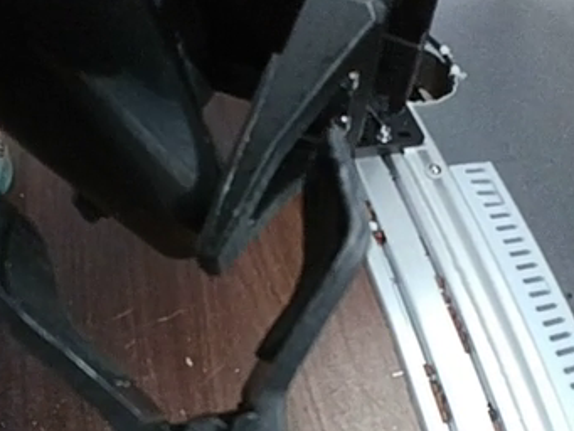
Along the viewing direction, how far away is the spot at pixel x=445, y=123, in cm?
45.3 centimetres
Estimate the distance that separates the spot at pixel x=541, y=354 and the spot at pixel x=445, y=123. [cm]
20.7 centimetres
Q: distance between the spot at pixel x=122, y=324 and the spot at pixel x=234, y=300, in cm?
6.9 centimetres
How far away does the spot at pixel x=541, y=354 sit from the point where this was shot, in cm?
32.8 centimetres
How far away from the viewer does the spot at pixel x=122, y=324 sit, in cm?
32.1 centimetres
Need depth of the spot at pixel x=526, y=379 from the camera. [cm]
31.7 centimetres
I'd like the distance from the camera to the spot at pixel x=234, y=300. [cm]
33.8 centimetres
